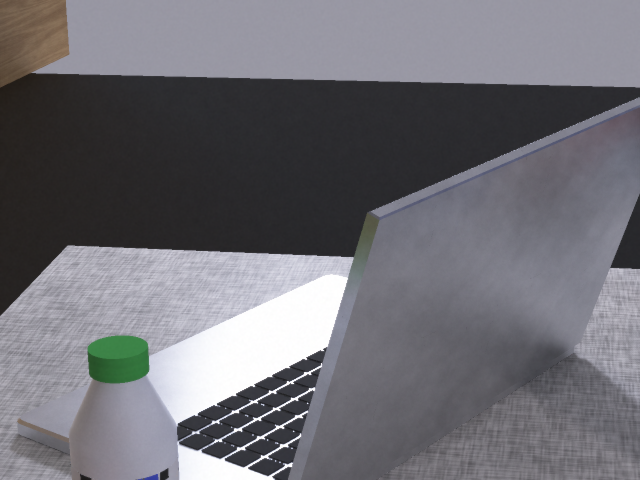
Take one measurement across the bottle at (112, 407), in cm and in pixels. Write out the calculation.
Physical size: about 4.3 cm
Edge pixels: (79, 407), (166, 407)
Size in the image = 166 - 79 = 87 px
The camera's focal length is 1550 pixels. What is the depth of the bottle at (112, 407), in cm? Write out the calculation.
Distance from the camera = focal length * physical size / size in the image = 1550 * 4.3 / 87 = 76.6 cm
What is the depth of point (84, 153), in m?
4.522
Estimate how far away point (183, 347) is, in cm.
111.8
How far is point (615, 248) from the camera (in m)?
1.083
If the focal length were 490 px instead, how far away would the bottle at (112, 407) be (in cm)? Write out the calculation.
Distance from the camera = focal length * physical size / size in the image = 490 * 4.3 / 87 = 24.2 cm
